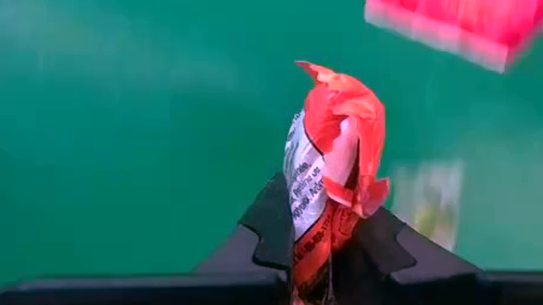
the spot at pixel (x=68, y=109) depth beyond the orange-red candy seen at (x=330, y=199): 12 cm.
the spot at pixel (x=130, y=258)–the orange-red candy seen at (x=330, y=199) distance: 16 cm.
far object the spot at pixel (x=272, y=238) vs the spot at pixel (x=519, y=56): The spot at pixel (x=519, y=56).
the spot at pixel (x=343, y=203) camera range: 7 cm.
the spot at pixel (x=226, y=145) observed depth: 19 cm.
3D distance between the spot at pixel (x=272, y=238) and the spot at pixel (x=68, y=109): 16 cm.
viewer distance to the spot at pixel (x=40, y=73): 19 cm.
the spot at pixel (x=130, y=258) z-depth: 20 cm.
